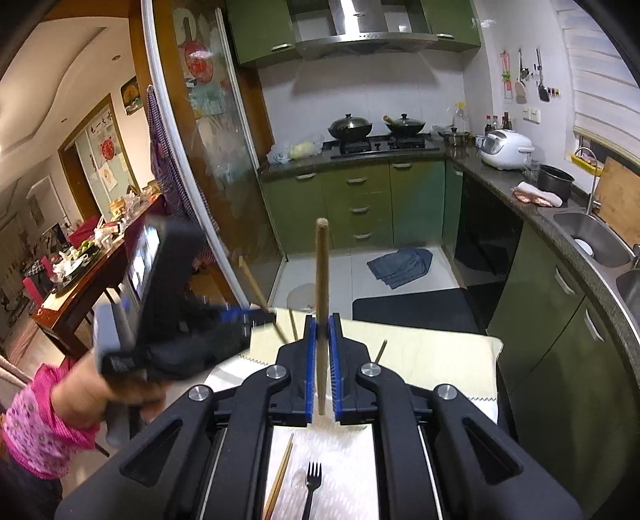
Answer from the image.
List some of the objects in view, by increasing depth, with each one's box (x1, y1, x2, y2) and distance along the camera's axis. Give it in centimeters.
- cream cloth: [240, 309, 502, 399], 44.7 cm
- white rice cooker: [480, 130, 535, 170], 91.2 cm
- black floor mat: [352, 288, 486, 334], 134.6 cm
- black wok with lid: [383, 114, 425, 137], 142.9 cm
- black wok with lid: [328, 114, 372, 143], 147.6 cm
- gas stove: [323, 134, 440, 159], 158.7 cm
- blue cloth: [367, 248, 432, 289], 173.8 cm

